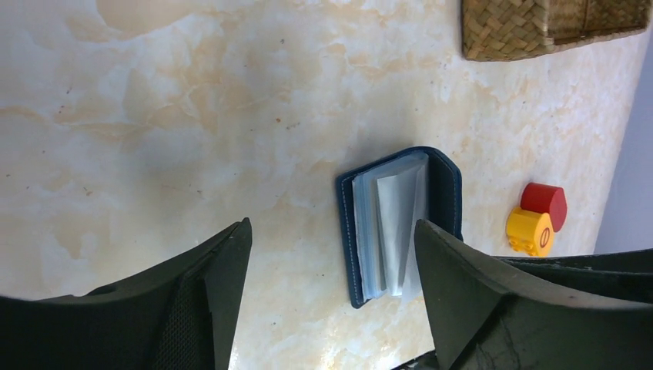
Operator: what is distance of the dark blue card holder located at (400, 223) to the camera
(Unit: mm)
Robot: It's 229 mm away.
Operator: Of the spot at (460, 256) and the spot at (47, 213), which has the smaller depth?
Robot: The spot at (460, 256) is closer.
Operator: How far is the spot at (339, 250) from where the picture was taken in mm?
Robot: Maybe 230 mm.
Operator: How much farther from the viewer is the spot at (320, 290) than the spot at (153, 165) in mm?
Robot: I'd say 77 mm.
Operator: What's the camera depth reading for the spot at (112, 155) in mm?
Robot: It's about 139 mm away.
Operator: Please tell me the depth of the spot at (246, 16) as seen from the camera. (Unit: mm)
Robot: Close to 161 mm.
